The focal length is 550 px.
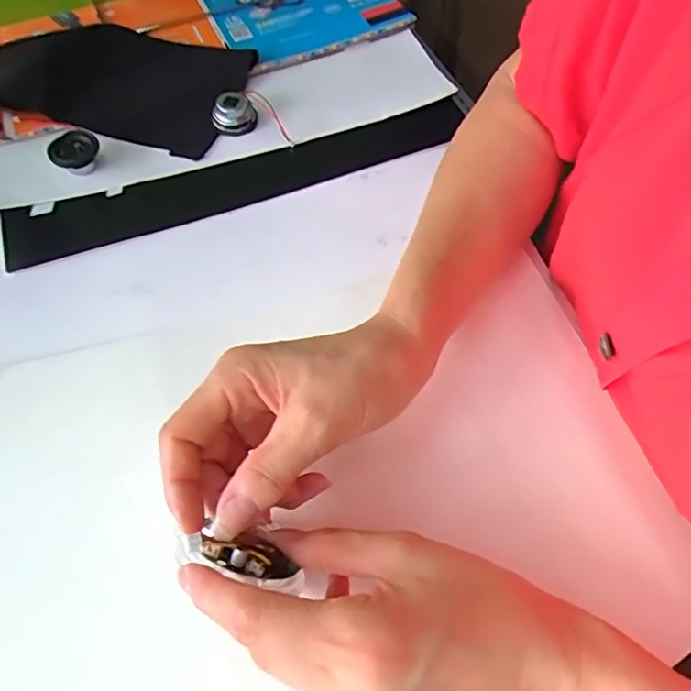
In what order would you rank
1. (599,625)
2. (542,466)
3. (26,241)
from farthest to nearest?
1. (26,241)
2. (542,466)
3. (599,625)

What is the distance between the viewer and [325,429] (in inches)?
9.15

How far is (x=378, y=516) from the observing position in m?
0.292

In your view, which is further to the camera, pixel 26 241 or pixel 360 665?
pixel 26 241

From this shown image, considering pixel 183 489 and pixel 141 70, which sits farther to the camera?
pixel 141 70

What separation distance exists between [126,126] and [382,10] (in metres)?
0.256

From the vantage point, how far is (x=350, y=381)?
0.240 metres

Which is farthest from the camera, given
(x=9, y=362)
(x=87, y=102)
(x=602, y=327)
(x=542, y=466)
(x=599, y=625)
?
(x=87, y=102)

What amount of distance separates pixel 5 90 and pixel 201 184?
7.32 inches

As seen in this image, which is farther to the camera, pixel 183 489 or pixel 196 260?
pixel 196 260

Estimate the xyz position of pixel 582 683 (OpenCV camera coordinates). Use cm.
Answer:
(8.7, 12.4, 20.3)

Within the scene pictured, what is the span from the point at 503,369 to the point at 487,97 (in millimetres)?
185

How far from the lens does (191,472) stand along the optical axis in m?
0.240

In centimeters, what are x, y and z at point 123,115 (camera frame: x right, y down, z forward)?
(-17.4, -18.0, 43.4)

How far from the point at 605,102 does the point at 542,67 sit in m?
0.049

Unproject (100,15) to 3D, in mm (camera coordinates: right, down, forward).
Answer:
(-241, -325, 545)

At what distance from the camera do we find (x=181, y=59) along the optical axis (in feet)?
1.550

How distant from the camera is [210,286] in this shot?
37.8 cm

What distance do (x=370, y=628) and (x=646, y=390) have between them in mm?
156

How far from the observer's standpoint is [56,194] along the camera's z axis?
1.363 ft

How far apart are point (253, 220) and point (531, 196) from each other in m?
0.192

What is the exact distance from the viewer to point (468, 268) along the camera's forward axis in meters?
0.317

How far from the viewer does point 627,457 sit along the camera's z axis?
30.8 centimetres
